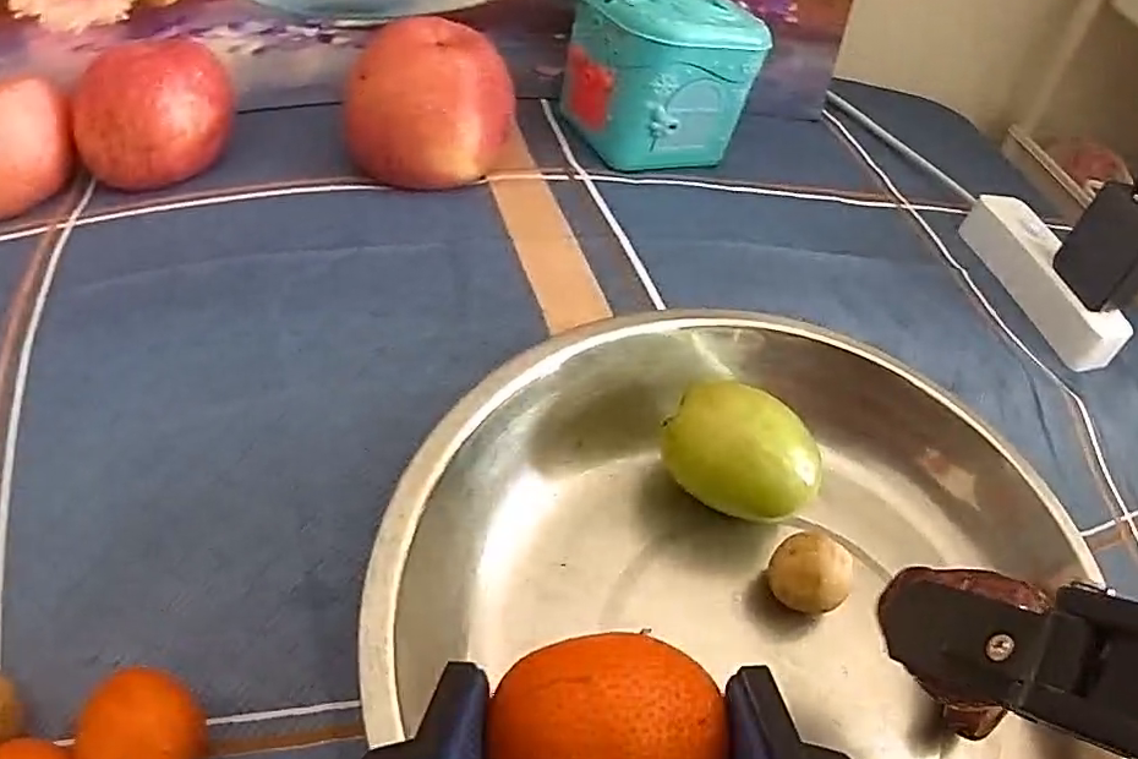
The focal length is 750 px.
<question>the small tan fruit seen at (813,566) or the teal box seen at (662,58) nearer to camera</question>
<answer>Closer: the small tan fruit</answer>
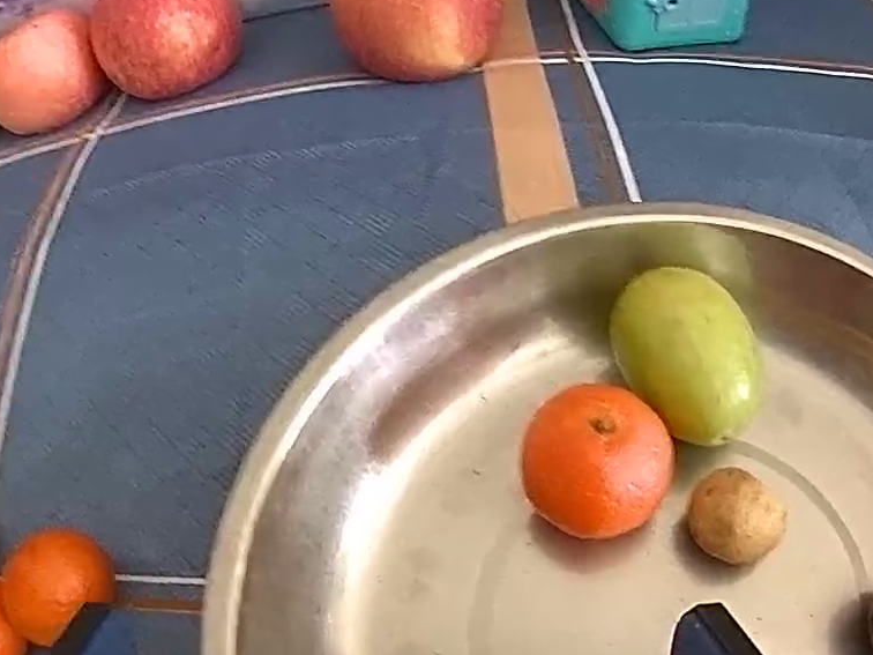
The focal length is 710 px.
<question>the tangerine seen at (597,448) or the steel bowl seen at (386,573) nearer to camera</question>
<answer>Closer: the tangerine</answer>
